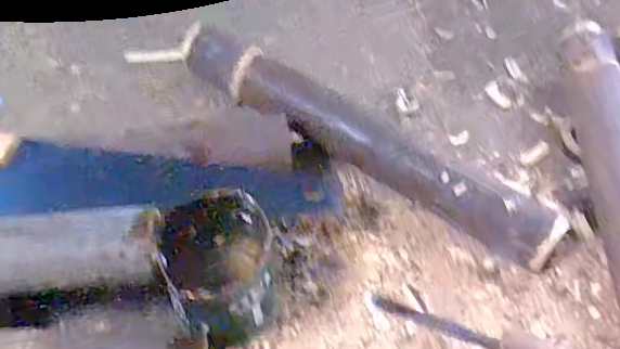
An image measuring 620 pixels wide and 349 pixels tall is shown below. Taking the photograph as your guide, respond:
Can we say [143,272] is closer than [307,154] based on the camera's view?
Yes

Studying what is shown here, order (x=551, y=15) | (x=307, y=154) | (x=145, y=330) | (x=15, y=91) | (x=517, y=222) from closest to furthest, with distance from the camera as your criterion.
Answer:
(x=145, y=330) < (x=517, y=222) < (x=307, y=154) < (x=15, y=91) < (x=551, y=15)

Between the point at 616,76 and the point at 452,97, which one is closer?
the point at 616,76

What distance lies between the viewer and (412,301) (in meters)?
0.604

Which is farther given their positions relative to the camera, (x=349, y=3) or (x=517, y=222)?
(x=349, y=3)

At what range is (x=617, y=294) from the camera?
0.594m

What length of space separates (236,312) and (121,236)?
12.4 cm

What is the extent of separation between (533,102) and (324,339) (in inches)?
15.57

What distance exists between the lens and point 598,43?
70.4 centimetres

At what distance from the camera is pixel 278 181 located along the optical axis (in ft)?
2.129

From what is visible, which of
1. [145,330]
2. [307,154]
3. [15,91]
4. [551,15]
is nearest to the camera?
[145,330]

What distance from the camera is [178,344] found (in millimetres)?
525

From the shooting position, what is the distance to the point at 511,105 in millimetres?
759

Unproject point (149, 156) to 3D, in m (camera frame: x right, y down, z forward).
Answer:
(-0.154, -0.017, 0.593)

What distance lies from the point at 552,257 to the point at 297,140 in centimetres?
28.8

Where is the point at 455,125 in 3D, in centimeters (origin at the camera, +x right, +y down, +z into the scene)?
(17.4, -5.9, 73.9)

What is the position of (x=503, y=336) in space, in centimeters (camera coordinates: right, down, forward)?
(18.2, 15.3, 58.3)

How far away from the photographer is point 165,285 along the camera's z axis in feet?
1.735

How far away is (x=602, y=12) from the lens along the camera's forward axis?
847mm

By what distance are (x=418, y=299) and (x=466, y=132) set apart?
0.227 meters

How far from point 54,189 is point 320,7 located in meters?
0.465

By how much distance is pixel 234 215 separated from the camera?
566 mm
